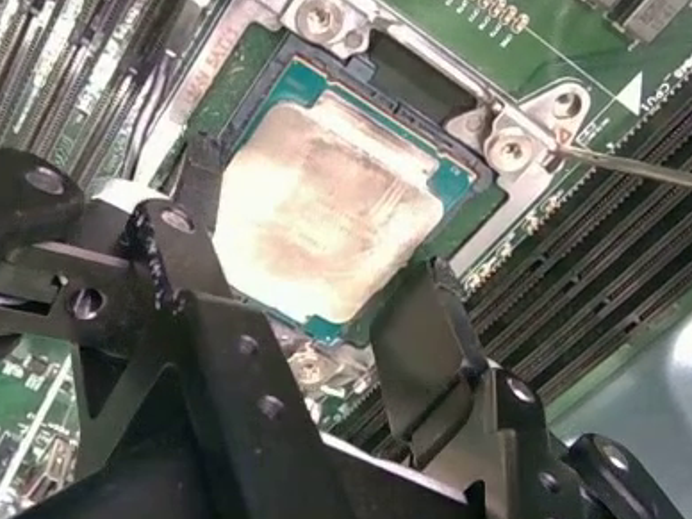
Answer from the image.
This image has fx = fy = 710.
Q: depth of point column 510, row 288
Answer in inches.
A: Roughly 6.6 in.
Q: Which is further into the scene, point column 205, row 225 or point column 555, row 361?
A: Point column 555, row 361.
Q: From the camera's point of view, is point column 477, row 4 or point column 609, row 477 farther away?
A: Point column 477, row 4.
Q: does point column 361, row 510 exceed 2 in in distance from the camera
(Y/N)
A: Y.
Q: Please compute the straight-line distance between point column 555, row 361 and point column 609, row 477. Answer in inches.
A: Roughly 2.8 in.
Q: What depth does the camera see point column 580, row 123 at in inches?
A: Roughly 5.9 in.
